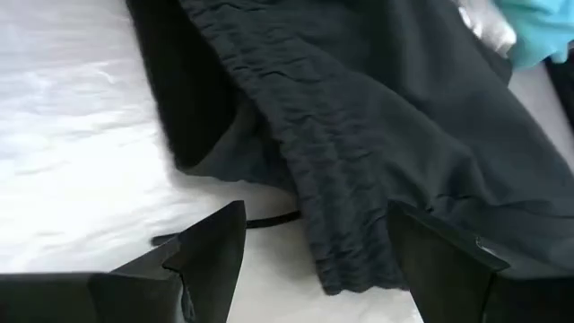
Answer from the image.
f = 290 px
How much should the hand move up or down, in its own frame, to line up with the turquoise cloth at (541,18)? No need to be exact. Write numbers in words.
up: ten centimetres
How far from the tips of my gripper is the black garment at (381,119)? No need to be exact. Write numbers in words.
twelve centimetres
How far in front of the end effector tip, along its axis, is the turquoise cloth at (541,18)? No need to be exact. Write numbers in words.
twenty-seven centimetres
